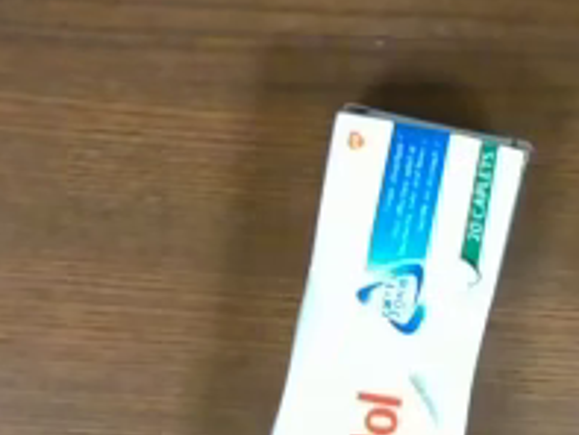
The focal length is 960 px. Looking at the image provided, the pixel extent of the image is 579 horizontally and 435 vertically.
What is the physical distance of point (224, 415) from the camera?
0.877 ft

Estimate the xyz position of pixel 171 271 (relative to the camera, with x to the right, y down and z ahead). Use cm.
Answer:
(-3.0, 1.5, 26.7)

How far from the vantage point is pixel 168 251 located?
0.267m

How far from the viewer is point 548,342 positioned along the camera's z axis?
0.266 metres

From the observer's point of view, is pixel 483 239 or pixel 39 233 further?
pixel 39 233

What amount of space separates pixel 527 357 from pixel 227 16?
0.415 feet

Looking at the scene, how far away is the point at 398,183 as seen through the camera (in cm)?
23.3

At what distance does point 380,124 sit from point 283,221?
0.046 m

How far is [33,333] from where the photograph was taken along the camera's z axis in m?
0.268

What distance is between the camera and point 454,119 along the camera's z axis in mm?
265

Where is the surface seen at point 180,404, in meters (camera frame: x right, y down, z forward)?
(-0.028, 0.050, 0.268)

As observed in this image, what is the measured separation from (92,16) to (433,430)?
5.58 inches

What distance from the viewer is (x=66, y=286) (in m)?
0.268

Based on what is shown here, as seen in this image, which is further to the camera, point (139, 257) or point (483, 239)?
point (139, 257)

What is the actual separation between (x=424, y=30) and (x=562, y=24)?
4.0 centimetres

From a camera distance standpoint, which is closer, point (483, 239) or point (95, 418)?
point (483, 239)

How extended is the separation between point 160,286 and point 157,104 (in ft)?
0.161

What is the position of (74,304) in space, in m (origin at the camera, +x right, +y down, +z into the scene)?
(-0.056, 0.023, 0.268)

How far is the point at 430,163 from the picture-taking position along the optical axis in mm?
233

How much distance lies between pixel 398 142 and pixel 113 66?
0.083 m

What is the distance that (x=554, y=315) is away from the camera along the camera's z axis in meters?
0.265
